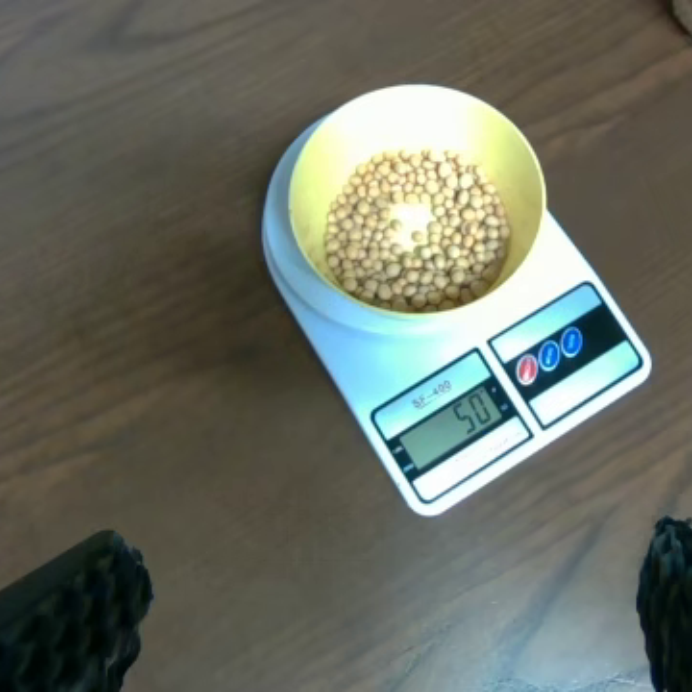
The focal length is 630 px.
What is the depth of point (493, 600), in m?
0.32
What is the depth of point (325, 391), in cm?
34.7
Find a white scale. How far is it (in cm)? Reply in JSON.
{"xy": [473, 385], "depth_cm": 32.7}
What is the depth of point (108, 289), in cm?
36.7
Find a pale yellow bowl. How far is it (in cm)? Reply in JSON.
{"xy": [414, 116], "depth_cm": 31.4}
